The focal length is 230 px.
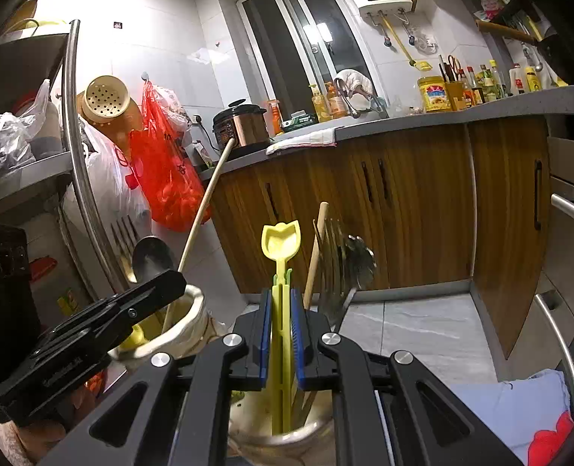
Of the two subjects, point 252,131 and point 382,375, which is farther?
point 252,131

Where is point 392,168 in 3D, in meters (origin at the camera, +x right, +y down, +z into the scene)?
(0.387, -0.236, 0.764)

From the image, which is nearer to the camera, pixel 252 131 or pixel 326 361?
pixel 326 361

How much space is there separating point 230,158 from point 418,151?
838 millimetres

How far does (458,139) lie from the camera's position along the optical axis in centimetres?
62.1

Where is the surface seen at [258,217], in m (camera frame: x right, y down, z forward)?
(-0.130, -0.071, 1.041)

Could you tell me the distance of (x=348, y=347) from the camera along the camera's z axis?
71 mm

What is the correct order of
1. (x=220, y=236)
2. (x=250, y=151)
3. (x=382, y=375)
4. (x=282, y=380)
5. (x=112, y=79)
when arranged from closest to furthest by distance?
(x=382, y=375) → (x=282, y=380) → (x=112, y=79) → (x=250, y=151) → (x=220, y=236)

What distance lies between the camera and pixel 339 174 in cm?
84.4

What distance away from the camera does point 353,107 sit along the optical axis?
3.237ft

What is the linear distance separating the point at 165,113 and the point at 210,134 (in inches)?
16.18

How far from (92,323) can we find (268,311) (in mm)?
85

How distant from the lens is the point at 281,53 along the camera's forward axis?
130.7 centimetres

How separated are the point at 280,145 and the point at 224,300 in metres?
0.81

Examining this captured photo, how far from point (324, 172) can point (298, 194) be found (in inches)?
5.51

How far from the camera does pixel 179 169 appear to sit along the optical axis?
0.81 m

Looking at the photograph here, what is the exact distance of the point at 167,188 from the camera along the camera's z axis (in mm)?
774

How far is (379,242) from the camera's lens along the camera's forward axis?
890 millimetres

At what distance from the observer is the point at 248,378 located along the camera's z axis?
62mm

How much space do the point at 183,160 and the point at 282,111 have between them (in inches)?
36.97

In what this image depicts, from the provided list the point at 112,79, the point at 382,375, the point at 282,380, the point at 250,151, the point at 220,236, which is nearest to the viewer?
the point at 382,375

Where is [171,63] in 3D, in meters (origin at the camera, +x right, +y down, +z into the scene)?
(-0.631, -0.957, 0.910)
